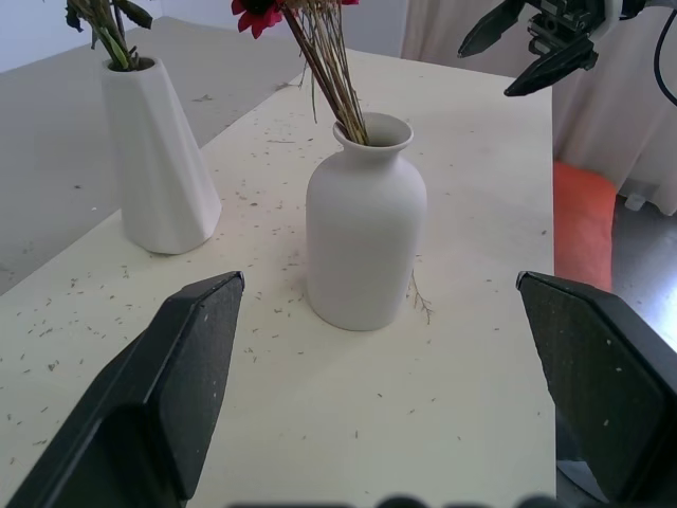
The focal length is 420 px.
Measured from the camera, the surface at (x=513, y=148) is 51.9 centimeters away.
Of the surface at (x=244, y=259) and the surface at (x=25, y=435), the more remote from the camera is the surface at (x=244, y=259).
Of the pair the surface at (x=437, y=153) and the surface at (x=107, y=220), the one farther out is the surface at (x=437, y=153).
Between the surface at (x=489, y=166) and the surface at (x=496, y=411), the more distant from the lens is the surface at (x=489, y=166).
